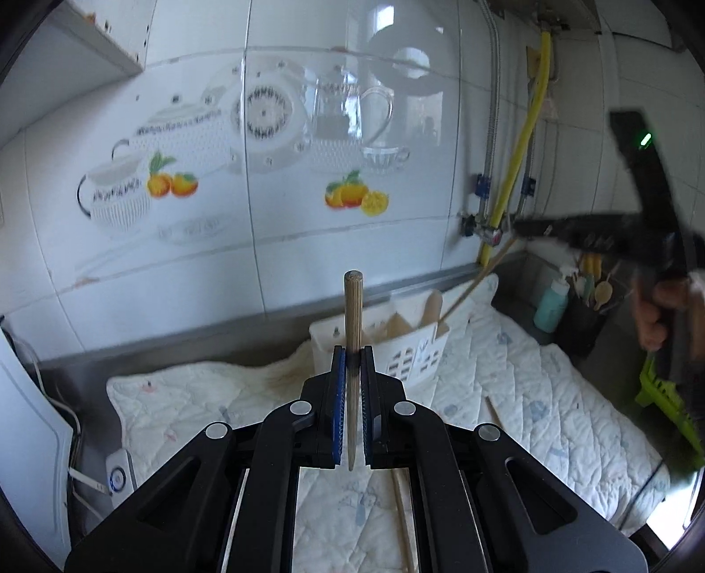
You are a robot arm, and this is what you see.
[request] i need the depth for point <368, 56>
[reply] 26.7 cm
[request] Which one is more in the foreground, point <151, 340> or point <480, 128>?
[reply] point <151, 340>
[request] From where this photo was taken, how far away is point <255, 72>?
[reply] 22.8 cm
[request] 50 cm: is point <434, 399> farther than that from the camera? (yes/no)
[reply] no
[request] How far from the camera would you say point <281, 361> is?
[reply] 41.2 cm
[request] Distance between point <151, 340> and point <183, 108> please
[reply] 31.7 cm
